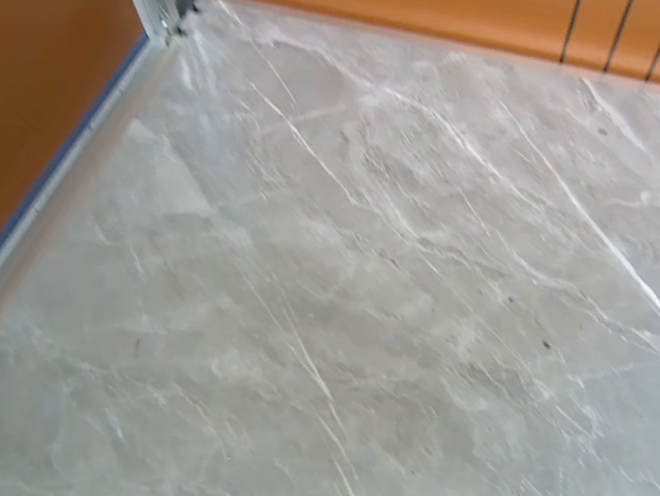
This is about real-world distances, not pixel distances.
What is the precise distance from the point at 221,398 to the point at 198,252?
0.09 metres

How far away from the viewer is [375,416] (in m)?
0.28

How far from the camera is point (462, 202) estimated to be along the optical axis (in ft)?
1.15

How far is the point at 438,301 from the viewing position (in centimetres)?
31.1

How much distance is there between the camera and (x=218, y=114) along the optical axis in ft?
1.36

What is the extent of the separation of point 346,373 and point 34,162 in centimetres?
28.4

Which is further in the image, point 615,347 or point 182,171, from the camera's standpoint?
point 182,171

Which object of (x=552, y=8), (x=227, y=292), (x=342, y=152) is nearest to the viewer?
(x=227, y=292)

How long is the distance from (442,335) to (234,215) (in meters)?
0.15

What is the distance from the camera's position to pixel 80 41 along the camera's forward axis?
0.48m

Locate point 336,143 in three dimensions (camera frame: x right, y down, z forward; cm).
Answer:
(0.8, -6.5, 39.0)

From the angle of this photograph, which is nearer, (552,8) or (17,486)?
(17,486)

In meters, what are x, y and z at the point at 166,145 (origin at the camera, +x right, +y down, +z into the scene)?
(-0.104, -0.061, 0.403)

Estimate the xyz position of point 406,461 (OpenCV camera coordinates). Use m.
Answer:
(0.039, 0.101, 0.260)

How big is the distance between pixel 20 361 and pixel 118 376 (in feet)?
0.17

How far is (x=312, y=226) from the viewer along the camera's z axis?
0.35 m

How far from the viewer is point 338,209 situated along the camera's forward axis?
35.7 cm

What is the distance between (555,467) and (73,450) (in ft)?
0.79

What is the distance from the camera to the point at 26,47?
434mm

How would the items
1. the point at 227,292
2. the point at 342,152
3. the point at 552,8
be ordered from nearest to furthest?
1. the point at 227,292
2. the point at 342,152
3. the point at 552,8

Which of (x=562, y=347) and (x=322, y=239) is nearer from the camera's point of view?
(x=562, y=347)

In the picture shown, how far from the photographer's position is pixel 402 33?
451 millimetres

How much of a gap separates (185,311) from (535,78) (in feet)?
0.98
